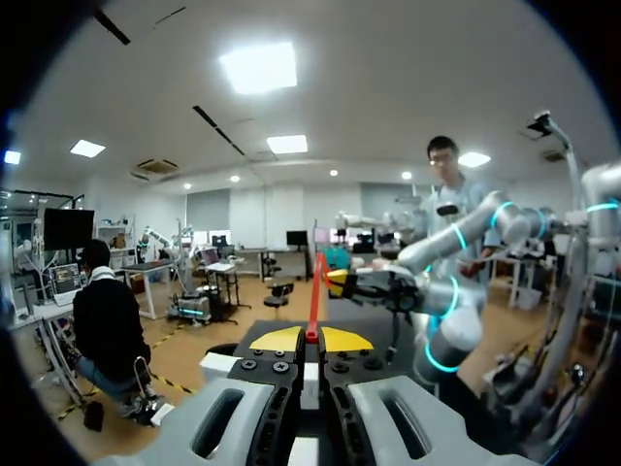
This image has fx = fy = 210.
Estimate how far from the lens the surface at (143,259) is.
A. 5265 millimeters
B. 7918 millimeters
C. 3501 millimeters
C
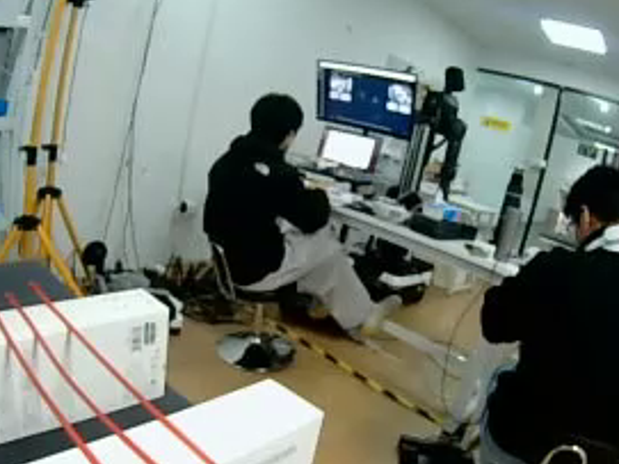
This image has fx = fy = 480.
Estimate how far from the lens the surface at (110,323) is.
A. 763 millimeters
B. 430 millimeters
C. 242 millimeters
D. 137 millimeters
B
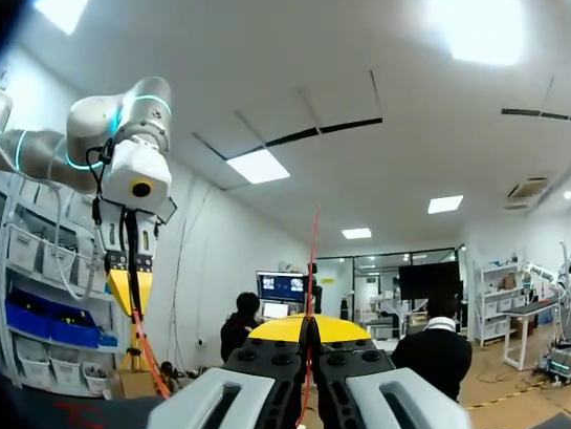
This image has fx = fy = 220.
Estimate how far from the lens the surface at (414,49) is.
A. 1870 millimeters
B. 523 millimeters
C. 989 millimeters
C
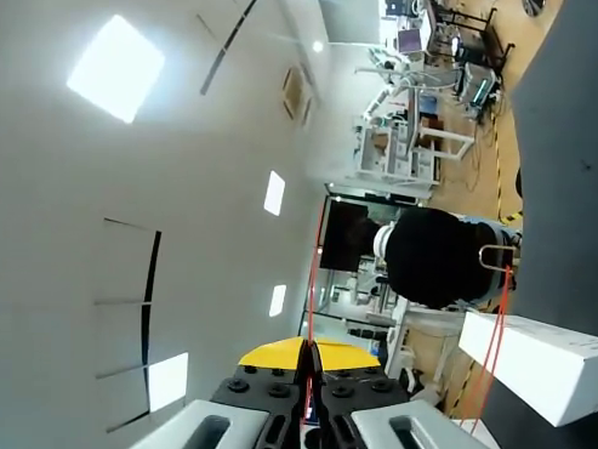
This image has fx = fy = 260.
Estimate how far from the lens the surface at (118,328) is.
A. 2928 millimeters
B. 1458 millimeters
B
